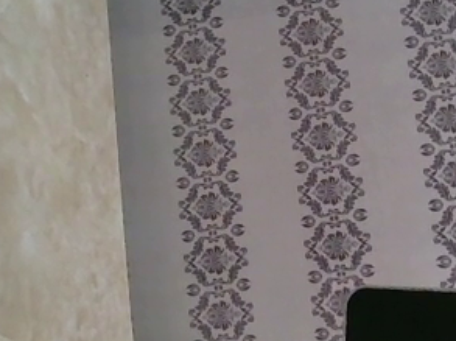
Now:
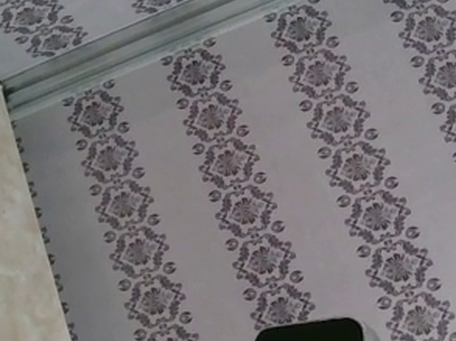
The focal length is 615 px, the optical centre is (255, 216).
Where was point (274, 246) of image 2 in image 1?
[344, 179]
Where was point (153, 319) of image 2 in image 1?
[204, 224]
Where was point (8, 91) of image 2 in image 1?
out of view
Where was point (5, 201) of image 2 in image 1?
[89, 65]
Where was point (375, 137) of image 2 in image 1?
out of view
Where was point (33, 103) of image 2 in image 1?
out of view
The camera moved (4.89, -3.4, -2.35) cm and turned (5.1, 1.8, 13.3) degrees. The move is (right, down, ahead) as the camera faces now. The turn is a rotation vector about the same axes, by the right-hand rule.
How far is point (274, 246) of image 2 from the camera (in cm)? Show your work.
In image 1: (344, 179)
Lens distortion: small
Without the rotation = (344, 179) rotated by (-5.1, -1.8, -13.3) degrees = (320, 216)
Shift in x = 320 - 274 = 46 px
Pixels from centre = 320 - 255 = 65 px
Depth = (focal length × move right - pixels from centre × move ahead) / shift = (615 × 4.89 - 65 × (-2.35)) / 46 = (3007.35 - (-152.75)) / 46 = 3160.1 / 46 = 68.7 cm
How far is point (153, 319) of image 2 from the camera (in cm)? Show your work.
In image 1: (204, 224)
Lens distortion: small
Without the rotation = (204, 224) rotated by (-5.1, -1.8, -13.3) degrees = (194, 292)
Shift in x = 194 - 153 = 41 px
Pixels from centre = 194 - 255 = -61 px
Depth = (focal length × move right - pixels from centre × move ahead) / shift = (615 × 4.89 - (-61) × (-2.35)) / 41 = (3007.35 - 143.35) / 41 = 2864 / 41 = 69.9 cm
